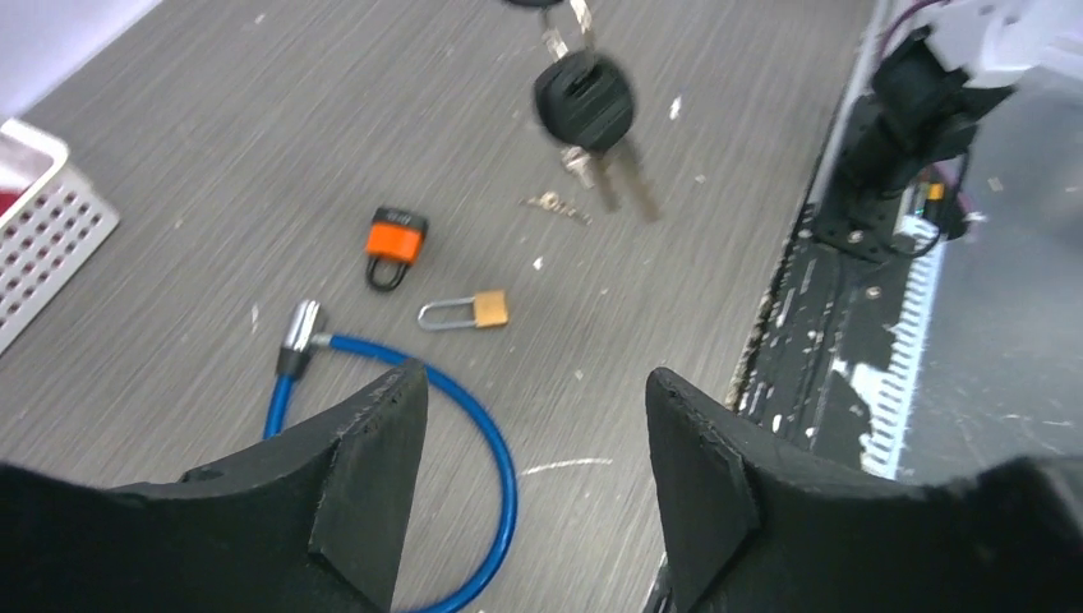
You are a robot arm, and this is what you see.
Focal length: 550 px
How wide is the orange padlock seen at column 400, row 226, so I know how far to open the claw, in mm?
About 44 mm.
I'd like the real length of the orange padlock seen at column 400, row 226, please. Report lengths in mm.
About 71 mm.
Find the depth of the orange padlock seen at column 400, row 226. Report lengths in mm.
About 469 mm.
